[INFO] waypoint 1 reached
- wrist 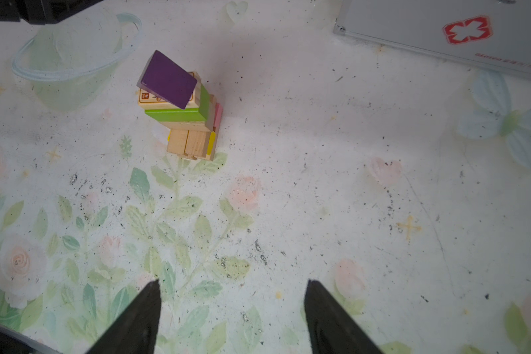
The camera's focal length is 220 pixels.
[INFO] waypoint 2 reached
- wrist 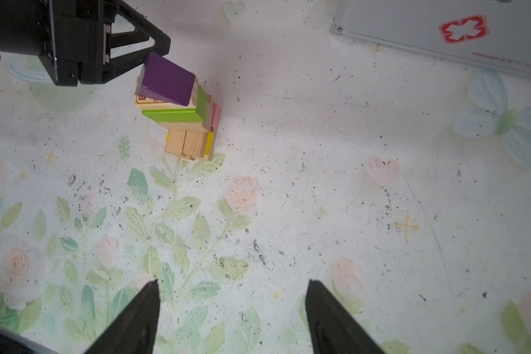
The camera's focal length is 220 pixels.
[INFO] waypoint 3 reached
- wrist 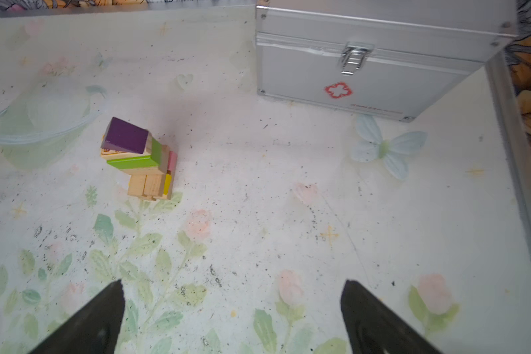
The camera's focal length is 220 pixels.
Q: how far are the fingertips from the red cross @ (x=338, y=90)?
Something like 32.9 centimetres.
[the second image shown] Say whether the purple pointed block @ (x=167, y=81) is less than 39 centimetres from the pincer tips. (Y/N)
Y
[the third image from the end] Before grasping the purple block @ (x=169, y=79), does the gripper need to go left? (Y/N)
Y
